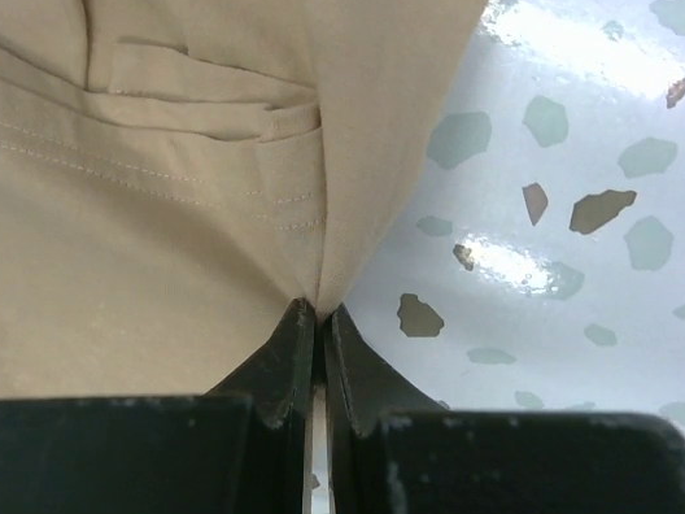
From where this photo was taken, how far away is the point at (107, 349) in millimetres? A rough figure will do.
186 millimeters
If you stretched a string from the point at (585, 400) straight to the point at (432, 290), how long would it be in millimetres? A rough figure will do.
71 millimeters
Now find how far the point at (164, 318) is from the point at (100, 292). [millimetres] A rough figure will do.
24 millimeters
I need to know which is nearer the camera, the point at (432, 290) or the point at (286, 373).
The point at (286, 373)
